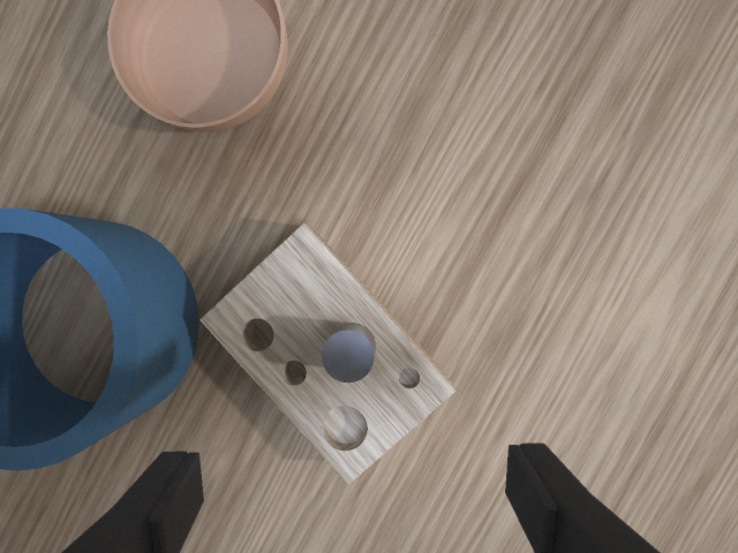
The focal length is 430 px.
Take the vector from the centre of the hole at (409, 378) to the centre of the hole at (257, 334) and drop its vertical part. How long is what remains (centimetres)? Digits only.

6.3

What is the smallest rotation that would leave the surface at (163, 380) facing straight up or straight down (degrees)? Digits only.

90

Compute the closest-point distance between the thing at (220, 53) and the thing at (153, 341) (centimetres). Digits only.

4.8

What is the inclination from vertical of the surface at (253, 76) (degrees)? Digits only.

90

